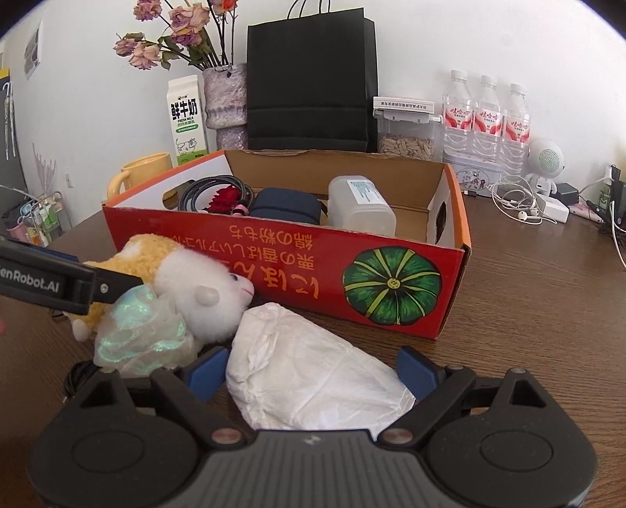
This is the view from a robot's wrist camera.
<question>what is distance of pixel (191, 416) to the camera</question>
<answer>6.1 cm</answer>
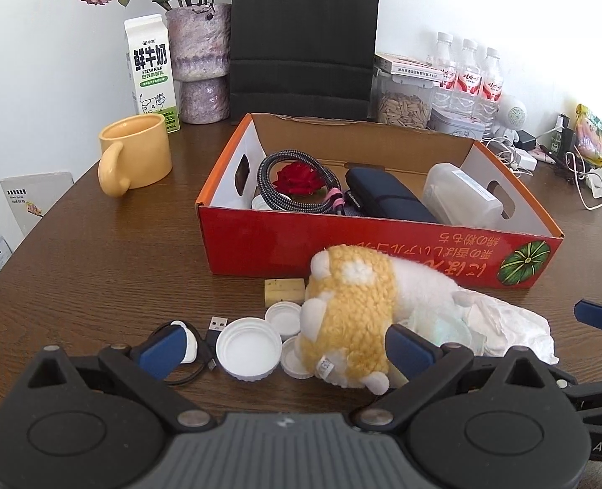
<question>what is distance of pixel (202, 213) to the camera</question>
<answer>21.5 cm</answer>
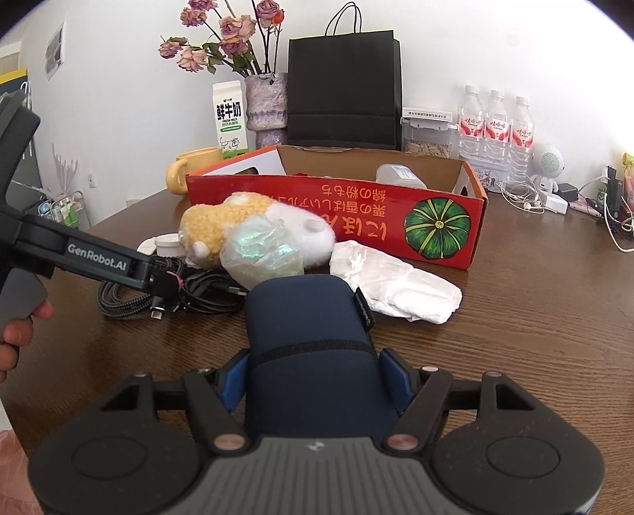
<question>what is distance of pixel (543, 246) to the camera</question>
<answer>30.0 cm</answer>
